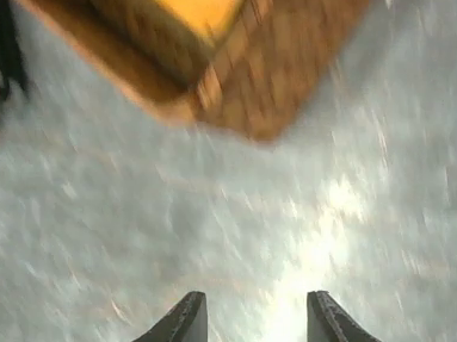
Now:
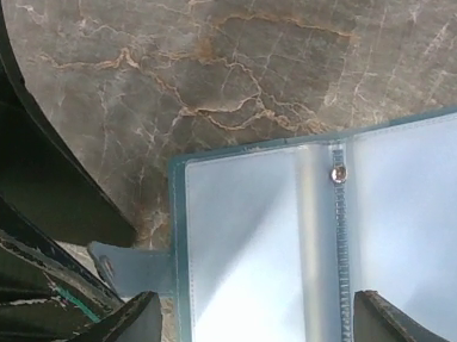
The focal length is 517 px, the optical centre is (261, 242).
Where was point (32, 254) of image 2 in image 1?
moved
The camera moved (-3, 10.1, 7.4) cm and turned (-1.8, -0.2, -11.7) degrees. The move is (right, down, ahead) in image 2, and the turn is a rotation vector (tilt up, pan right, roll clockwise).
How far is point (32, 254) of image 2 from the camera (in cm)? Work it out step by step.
Same point in image 1: it moved, so can't triangulate
Estimated depth ≈ 15.5 cm
